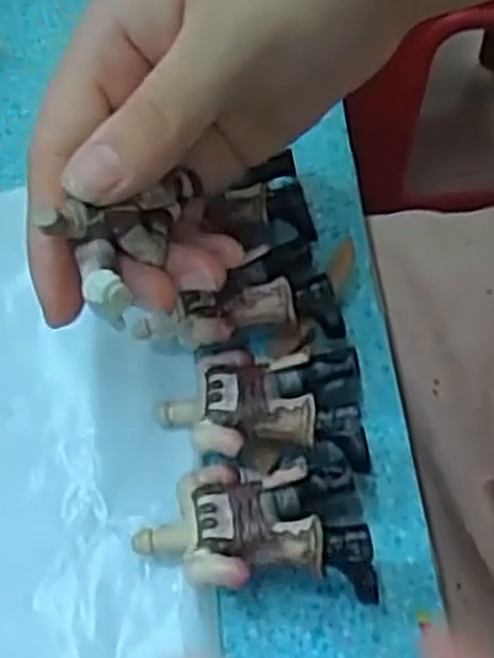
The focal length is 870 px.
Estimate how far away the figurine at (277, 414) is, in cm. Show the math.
Edges: (158, 419), (361, 412)
Real size ≈ 5.8 cm
Apparent size = sqrt((361 - 158)^2 + (419 - 412)^2) = 203 px
Depth = focal length * real size / apparent size = 870 * 5.8 / 203 = 24.9 cm
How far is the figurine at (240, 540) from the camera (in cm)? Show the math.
Edges: (132, 541), (375, 569)
Real size ≈ 6.5 cm
Apparent size = sqrt((375 - 132)^2 + (569 - 541)^2) = 245 px
Depth = focal length * real size / apparent size = 870 * 6.5 / 245 = 23.1 cm
